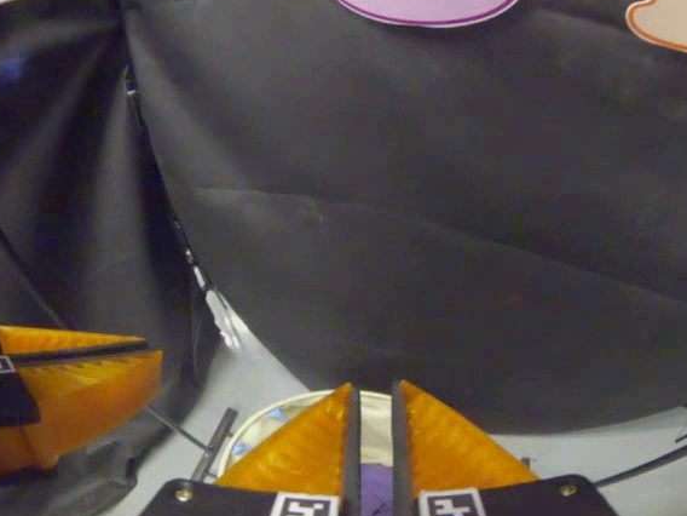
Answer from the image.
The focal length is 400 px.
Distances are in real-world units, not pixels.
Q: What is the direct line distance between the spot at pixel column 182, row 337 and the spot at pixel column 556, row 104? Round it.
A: 95 centimeters
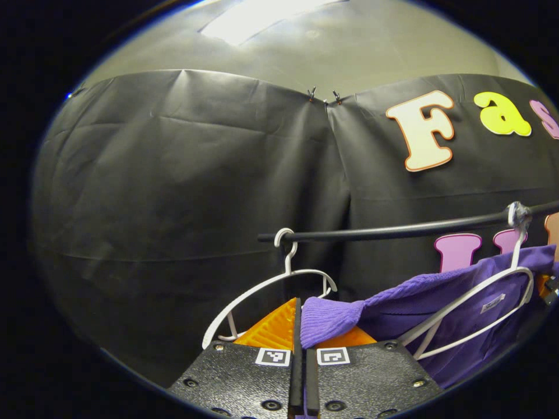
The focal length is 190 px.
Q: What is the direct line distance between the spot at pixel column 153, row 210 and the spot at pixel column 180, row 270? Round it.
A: 14 centimeters
